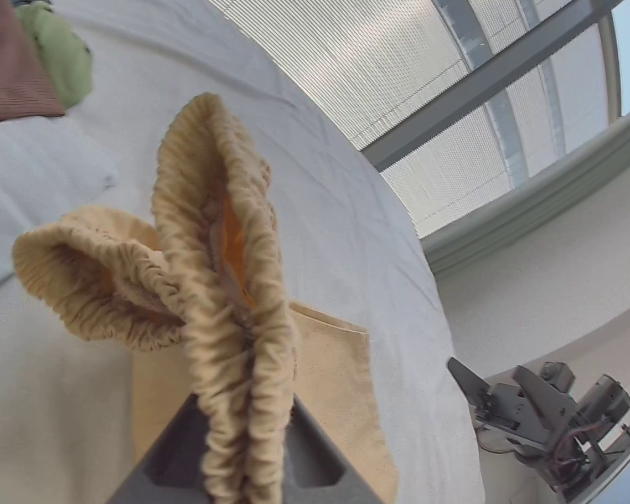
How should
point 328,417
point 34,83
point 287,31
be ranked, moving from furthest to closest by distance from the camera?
point 287,31 → point 328,417 → point 34,83

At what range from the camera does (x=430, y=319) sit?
93.2cm

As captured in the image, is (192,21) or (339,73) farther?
(339,73)

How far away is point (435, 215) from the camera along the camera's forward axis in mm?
1789

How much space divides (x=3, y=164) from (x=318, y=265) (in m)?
0.39

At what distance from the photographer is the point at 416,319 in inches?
30.20

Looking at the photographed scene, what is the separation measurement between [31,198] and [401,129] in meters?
1.53

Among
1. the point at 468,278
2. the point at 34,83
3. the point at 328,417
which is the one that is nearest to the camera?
the point at 34,83

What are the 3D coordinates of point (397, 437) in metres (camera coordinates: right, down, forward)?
(0.143, 0.291, 0.423)

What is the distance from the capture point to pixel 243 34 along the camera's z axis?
773mm

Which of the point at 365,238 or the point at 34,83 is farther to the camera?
the point at 365,238

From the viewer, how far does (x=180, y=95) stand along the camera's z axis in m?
0.33

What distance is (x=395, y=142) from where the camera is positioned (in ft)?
4.59

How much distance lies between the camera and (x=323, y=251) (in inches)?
18.54

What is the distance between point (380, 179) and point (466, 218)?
2.512ft

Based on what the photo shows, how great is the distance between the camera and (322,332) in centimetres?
34.1

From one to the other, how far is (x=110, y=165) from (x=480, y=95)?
59.90 inches

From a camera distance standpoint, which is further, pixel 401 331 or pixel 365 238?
pixel 365 238

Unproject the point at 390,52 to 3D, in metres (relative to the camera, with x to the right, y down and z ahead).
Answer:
(0.369, -0.838, 1.091)

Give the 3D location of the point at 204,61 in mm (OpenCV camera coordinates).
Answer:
(-179, -340, 417)

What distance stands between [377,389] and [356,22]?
4.082 ft

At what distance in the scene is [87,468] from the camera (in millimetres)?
108

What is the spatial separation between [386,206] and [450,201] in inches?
31.95
